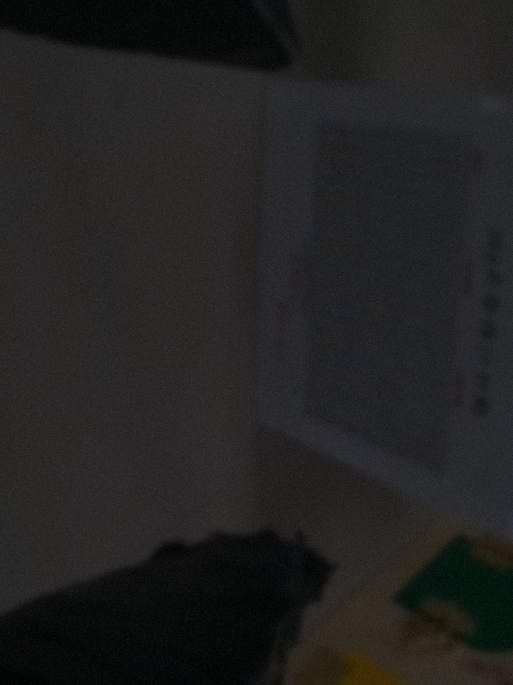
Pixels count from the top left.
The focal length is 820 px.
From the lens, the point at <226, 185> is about 13.7 in away.
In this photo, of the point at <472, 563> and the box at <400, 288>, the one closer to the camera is the box at <400, 288>.
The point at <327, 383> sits 13.9 in from the camera.
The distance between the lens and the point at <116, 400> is 13.4 in.
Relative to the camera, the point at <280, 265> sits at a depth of 14.2 in.
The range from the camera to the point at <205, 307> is 14.1 in.
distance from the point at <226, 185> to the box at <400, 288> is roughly 3.5 in
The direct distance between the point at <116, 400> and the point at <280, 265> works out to 3.5 in.
